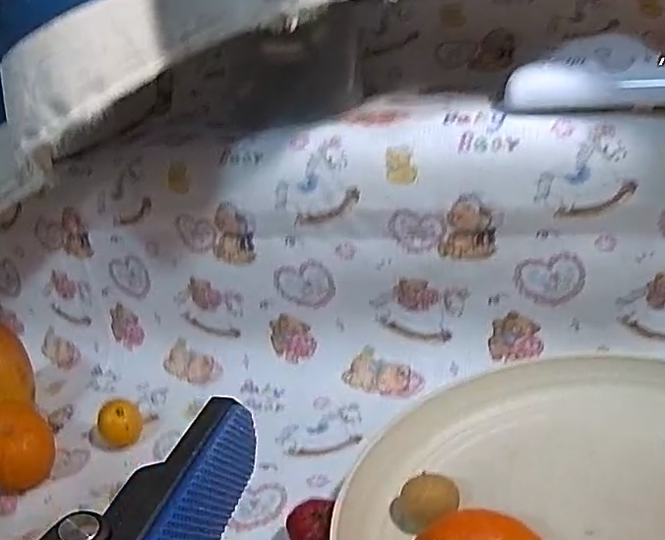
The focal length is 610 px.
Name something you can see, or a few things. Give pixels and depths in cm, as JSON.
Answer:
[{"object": "longan", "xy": [427, 502], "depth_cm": 22.3}, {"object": "plate", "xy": [612, 443], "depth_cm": 24.3}]

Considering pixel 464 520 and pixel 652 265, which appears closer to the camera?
pixel 464 520

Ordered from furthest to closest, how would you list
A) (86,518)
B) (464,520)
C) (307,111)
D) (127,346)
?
(127,346) → (307,111) → (464,520) → (86,518)

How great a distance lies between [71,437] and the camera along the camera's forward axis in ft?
1.14

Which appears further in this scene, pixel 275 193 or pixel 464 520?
pixel 275 193

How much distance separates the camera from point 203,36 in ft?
0.89

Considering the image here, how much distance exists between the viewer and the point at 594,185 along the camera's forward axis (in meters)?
0.25

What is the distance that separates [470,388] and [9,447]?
0.25 m

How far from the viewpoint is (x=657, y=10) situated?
315 millimetres

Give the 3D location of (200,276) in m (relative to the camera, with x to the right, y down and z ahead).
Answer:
(-0.081, 0.005, 0.361)

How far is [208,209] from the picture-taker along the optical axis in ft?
1.10

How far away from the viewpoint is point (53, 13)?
229 mm

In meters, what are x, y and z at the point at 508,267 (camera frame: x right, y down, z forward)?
(0.088, -0.001, 0.294)

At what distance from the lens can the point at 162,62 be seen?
0.879 feet

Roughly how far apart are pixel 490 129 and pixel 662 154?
8.0cm

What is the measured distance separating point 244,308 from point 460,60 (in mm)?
202

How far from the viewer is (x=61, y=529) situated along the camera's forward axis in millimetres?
76
